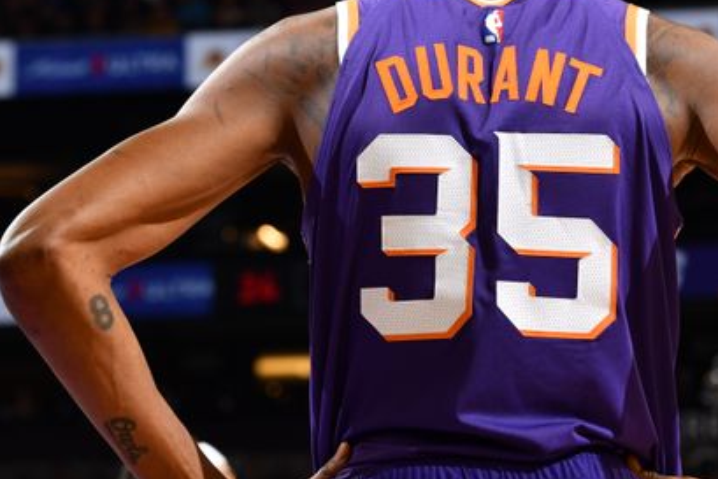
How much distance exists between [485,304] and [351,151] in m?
0.26

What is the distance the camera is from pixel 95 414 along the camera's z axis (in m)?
2.49

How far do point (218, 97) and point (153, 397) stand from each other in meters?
0.39

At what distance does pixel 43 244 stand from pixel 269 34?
1.45 feet

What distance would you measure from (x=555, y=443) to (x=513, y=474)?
0.21 feet

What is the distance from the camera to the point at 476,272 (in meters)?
2.45

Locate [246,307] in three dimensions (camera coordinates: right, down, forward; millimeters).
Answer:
(-1376, 839, 24882)

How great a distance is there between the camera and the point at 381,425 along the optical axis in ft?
8.11

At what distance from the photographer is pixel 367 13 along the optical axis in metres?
2.64

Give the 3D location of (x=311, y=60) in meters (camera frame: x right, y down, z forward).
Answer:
(-0.06, -0.23, 2.60)

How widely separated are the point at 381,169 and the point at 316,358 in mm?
270

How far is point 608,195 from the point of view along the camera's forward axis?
2.47m

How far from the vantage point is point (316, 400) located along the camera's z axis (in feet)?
8.51

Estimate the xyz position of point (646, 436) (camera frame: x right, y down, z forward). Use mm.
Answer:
(362, 248, 2525)

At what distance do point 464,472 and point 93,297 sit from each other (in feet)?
1.61

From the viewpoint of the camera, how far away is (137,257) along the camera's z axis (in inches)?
99.3

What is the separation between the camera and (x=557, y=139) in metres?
2.48

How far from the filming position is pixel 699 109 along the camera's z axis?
8.32 ft
